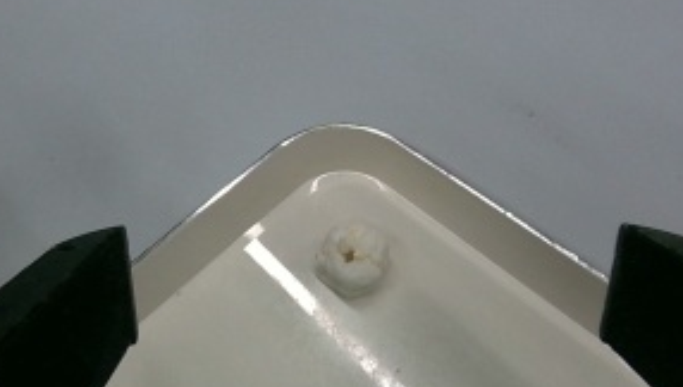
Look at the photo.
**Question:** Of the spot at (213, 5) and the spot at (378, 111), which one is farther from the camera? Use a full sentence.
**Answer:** Ranking the spot at (378, 111) and the spot at (213, 5) by depth, the farther comes out as the spot at (213, 5).

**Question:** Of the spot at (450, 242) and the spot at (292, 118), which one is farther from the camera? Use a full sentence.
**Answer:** Ranking the spot at (292, 118) and the spot at (450, 242) by depth, the farther comes out as the spot at (292, 118).

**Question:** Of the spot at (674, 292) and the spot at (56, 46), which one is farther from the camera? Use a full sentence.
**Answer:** Ranking the spot at (56, 46) and the spot at (674, 292) by depth, the farther comes out as the spot at (56, 46).

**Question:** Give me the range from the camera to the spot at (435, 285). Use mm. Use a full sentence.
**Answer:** Measured from the camera, the spot at (435, 285) is 161 mm away.

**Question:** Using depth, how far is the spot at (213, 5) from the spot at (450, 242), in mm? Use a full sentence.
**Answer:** The vector from the spot at (213, 5) to the spot at (450, 242) has a length of 174 mm.

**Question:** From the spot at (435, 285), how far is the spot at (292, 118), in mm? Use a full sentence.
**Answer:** Measured point to point, the spot at (435, 285) and the spot at (292, 118) are 91 mm apart.

